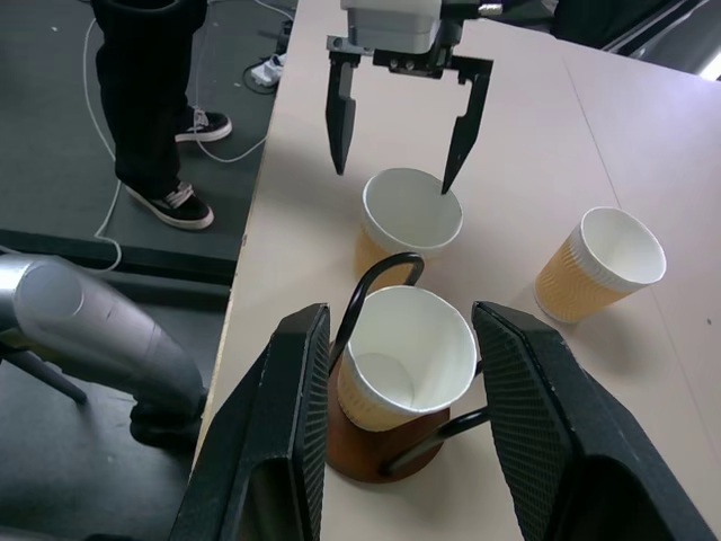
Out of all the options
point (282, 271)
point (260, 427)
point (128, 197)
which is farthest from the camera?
point (128, 197)

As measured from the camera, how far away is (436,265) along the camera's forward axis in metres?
0.402

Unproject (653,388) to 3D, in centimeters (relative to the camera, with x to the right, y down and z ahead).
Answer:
(26.3, 10.3, 38.6)

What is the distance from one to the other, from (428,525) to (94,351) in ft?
1.224

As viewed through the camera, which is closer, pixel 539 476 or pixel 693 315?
pixel 539 476

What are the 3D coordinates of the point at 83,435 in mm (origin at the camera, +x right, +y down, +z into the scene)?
(-600, 364, 971)

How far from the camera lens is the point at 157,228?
1.276 metres

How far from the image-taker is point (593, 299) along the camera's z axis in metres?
0.361

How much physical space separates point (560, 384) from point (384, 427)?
23.0cm

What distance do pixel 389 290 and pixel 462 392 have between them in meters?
0.070

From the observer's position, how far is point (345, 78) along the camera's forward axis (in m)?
0.294

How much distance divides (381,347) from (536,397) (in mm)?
254

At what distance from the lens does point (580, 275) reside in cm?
35.0

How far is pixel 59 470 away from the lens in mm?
924

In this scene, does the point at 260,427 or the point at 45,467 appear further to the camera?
the point at 45,467

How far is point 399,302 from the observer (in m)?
0.272

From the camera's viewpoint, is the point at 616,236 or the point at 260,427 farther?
the point at 616,236

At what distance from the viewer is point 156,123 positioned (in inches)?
42.96

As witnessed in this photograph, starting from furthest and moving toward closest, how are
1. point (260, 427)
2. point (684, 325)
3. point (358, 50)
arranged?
point (684, 325) → point (358, 50) → point (260, 427)

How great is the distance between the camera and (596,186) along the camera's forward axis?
0.519m

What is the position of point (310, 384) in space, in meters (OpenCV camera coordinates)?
(-0.007, 0.018, 0.070)

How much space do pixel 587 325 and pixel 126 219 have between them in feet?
4.068

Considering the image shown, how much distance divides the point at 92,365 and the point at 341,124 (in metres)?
0.377
